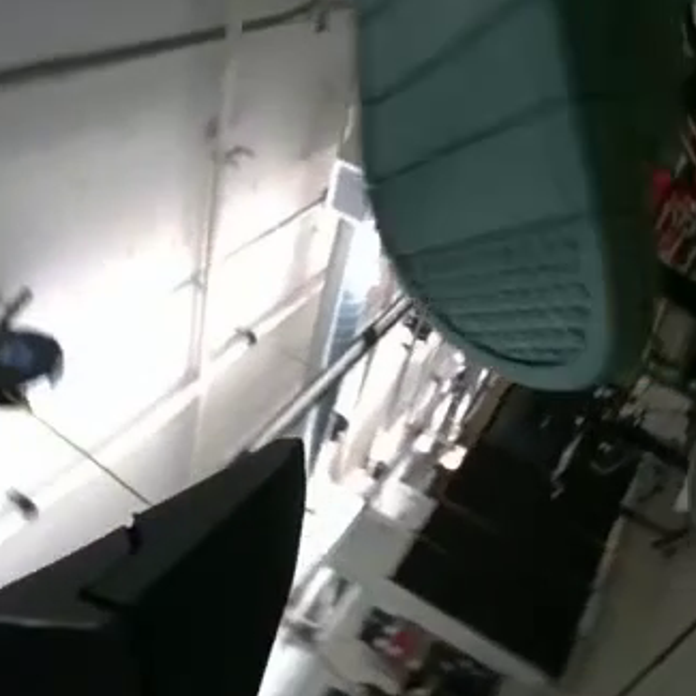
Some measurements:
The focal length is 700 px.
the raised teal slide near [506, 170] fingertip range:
9 cm
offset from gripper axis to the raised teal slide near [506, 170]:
1 cm right, then 4 cm up
